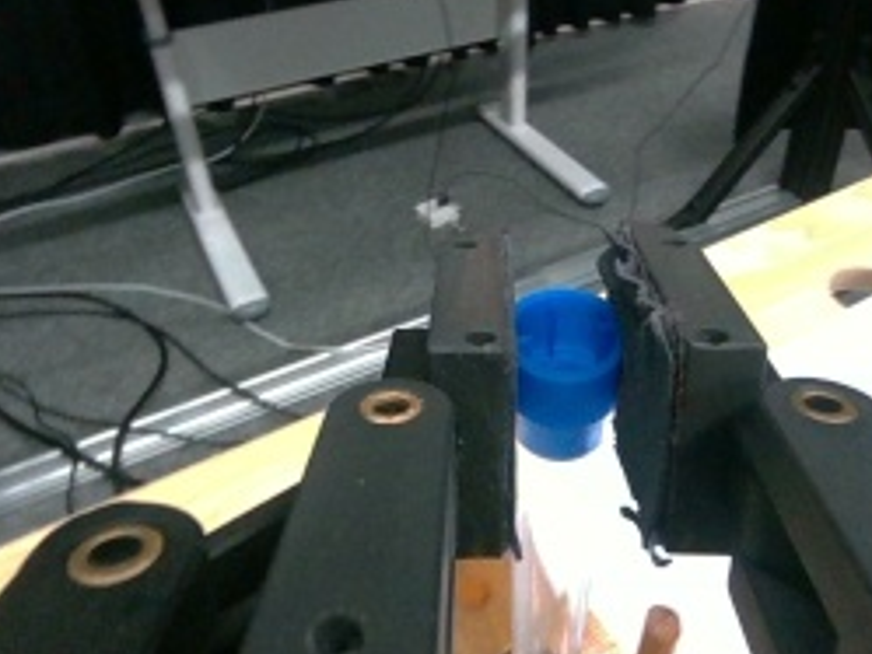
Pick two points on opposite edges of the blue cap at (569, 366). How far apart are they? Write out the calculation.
True size ≈ 2.2 cm
Edges: (569, 288), (569, 459)
Apparent size = 459 - 288 = 171 px
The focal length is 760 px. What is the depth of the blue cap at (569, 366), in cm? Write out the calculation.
Depth = focal length · true size / apparent size = 760 · 2.2 / 171 = 9.8 cm
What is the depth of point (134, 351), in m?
1.290
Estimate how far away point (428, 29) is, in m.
1.667
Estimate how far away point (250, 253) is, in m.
1.509
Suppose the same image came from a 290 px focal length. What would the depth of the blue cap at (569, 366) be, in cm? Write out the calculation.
Depth = focal length · true size / apparent size = 290 · 2.2 / 171 = 3.7 cm
